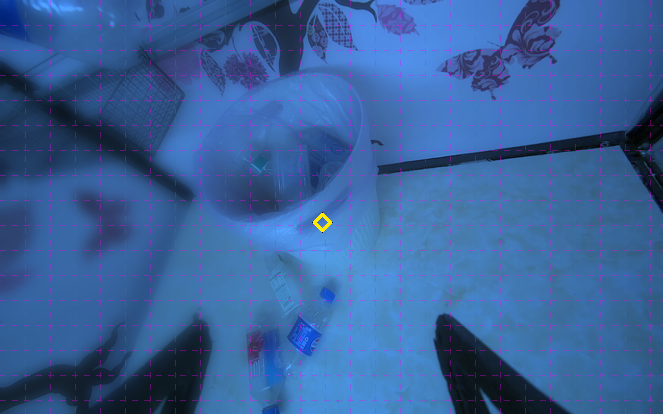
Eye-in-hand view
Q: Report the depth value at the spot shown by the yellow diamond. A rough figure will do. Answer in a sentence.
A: Its depth is about 29 centimeters.
